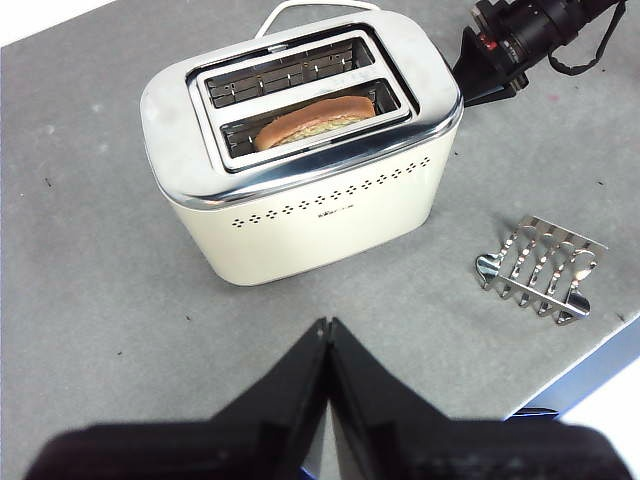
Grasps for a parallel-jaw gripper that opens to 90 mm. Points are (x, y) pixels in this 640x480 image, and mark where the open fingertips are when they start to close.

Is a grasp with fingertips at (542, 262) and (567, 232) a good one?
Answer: Yes

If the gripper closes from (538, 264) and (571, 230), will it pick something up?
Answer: Yes

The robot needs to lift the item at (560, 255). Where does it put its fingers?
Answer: [[508, 230], [602, 263]]

